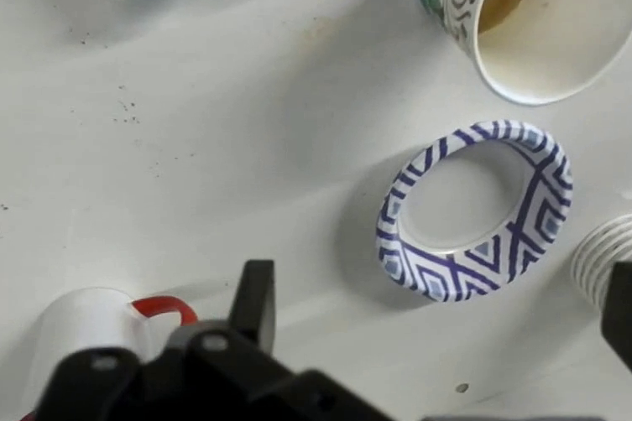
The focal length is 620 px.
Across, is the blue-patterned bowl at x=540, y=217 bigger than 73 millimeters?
yes

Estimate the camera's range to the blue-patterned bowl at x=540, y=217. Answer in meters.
I'd estimate 0.472 meters.

